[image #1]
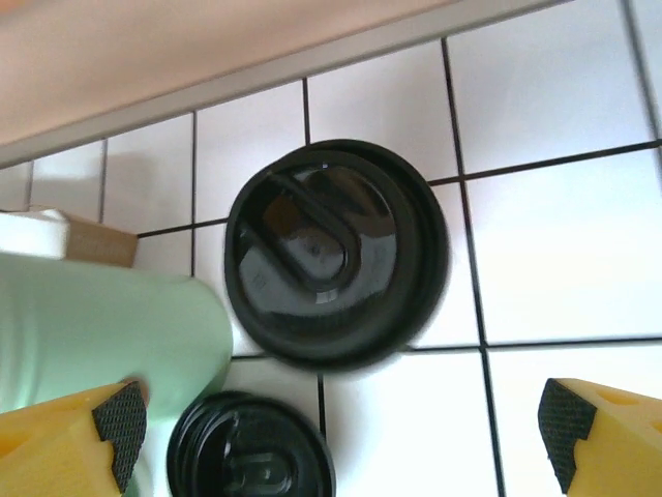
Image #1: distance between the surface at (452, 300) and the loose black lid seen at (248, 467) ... 0.15 m.
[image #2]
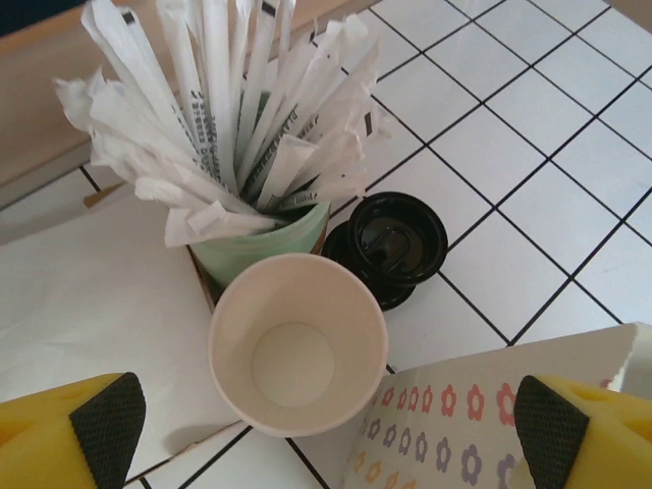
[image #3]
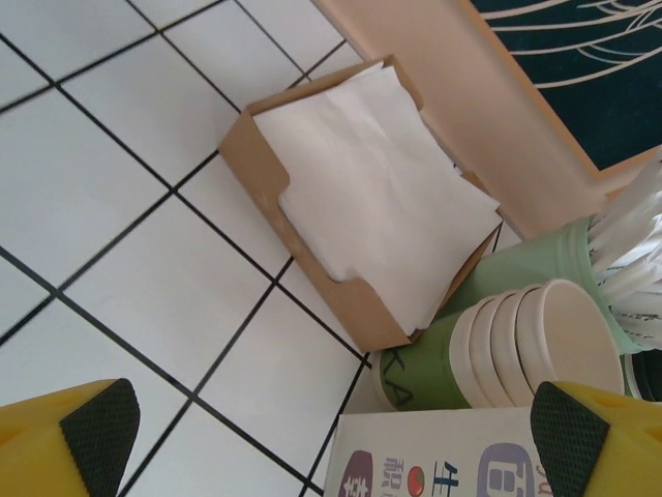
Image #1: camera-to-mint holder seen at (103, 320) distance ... 0.20 m.
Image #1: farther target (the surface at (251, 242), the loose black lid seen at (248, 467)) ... The loose black lid seen at (248, 467).
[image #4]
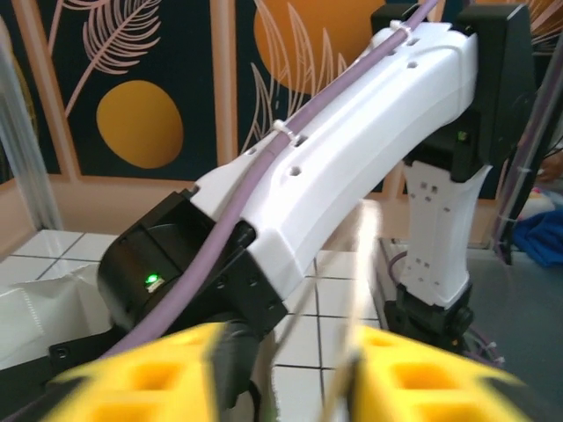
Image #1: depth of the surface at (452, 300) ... 0.24 m.
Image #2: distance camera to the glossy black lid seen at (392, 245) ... 0.37 m.
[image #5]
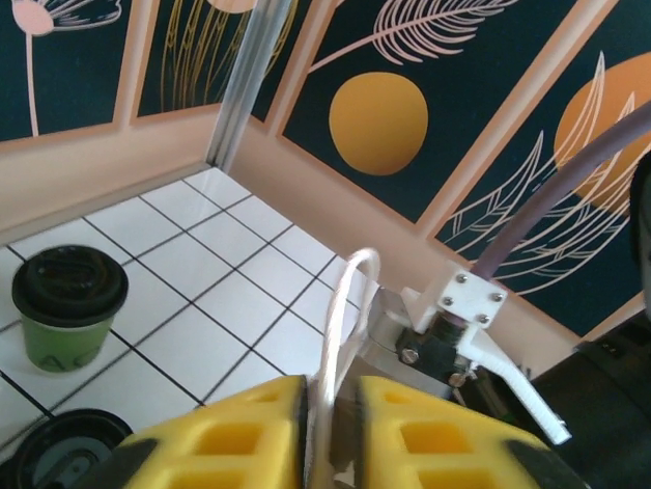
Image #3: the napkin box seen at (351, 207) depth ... 0.33 m.
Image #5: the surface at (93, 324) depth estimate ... 0.35 m.
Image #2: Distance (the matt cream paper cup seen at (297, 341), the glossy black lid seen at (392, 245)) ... 0.13 m.
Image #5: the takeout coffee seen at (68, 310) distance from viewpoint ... 0.33 m.
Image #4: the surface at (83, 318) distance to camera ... 0.26 m.
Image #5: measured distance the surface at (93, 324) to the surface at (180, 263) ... 0.24 m.
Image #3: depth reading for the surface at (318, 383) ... 0.31 m.
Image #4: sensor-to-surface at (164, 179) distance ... 0.76 m.
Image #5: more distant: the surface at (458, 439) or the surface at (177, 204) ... The surface at (177, 204).
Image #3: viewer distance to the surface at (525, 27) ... 0.42 m.
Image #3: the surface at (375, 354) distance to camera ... 0.34 m.
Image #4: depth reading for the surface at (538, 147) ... 0.64 m.
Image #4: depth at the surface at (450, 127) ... 0.26 m.
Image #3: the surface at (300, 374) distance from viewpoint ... 0.30 m.
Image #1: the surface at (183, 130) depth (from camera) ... 0.34 m.
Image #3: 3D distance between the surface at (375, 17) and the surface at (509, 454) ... 0.46 m.
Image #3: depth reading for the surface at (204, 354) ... 0.27 m.
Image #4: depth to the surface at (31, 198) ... 0.76 m.
